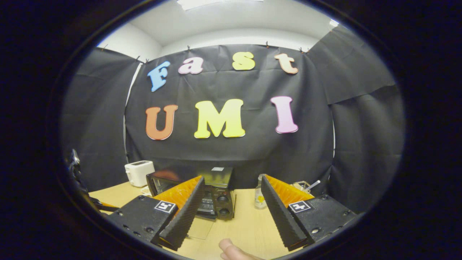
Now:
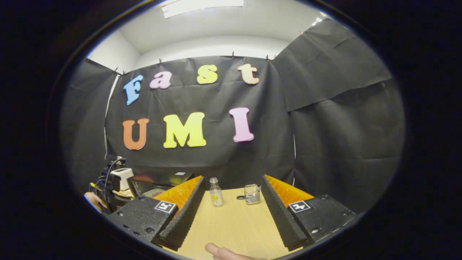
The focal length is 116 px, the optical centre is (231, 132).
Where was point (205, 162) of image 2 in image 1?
[243, 155]
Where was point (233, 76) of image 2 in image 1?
[271, 64]
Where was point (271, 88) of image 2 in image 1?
[309, 79]
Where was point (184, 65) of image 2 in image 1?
[217, 52]
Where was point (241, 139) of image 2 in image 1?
[284, 130]
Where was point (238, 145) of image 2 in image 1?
[280, 137]
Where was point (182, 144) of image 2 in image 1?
[216, 134]
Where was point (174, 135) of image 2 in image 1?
[208, 124]
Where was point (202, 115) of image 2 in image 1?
[240, 102]
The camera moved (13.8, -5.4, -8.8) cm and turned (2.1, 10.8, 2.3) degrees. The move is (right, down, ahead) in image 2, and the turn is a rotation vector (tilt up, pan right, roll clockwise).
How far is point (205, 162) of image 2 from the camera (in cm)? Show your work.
Same point in image 1: (243, 155)
Lens distortion: too large to triangulate
Depth ≈ 82.5 cm
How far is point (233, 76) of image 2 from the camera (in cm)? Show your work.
Same point in image 1: (271, 64)
Lens distortion: too large to triangulate
Depth ≈ 93.1 cm
